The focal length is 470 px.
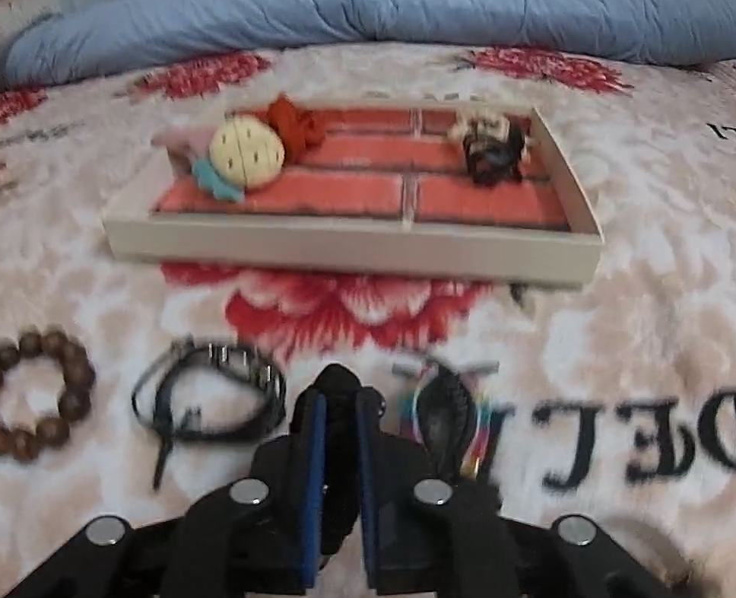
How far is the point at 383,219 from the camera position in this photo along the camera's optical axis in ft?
1.076

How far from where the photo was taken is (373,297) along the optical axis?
0.273 meters

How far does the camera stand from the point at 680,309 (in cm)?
24.5

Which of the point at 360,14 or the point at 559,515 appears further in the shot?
the point at 360,14

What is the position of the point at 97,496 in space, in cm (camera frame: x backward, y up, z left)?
(-17.3, -9.2, 12.1)

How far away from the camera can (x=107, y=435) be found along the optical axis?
200 millimetres

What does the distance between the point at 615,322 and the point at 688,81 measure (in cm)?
73.5

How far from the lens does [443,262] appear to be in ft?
0.897

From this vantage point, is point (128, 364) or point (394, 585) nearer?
point (394, 585)

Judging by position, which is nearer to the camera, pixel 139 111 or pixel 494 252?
pixel 494 252

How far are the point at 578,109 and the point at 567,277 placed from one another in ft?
1.033

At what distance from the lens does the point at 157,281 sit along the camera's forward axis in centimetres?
29.2

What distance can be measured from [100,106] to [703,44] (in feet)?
3.671

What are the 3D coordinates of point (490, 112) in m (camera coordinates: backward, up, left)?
(-0.426, 0.181, -0.123)

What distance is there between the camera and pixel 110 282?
0.959ft

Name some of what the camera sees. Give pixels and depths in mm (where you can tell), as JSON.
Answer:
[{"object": "rolled blue quilt", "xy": [413, 8], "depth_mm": 731}, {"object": "black frilly hair tie", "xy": [337, 381]}, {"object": "black cord bracelet", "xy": [215, 396]}, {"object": "round cream plush clip", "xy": [249, 153], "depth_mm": 344}, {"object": "brick-patterned tray", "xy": [352, 244], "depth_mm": 273}, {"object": "wooden bead bracelet", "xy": [33, 396]}]

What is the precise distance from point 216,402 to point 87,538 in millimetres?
164

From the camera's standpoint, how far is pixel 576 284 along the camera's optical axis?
0.898 feet
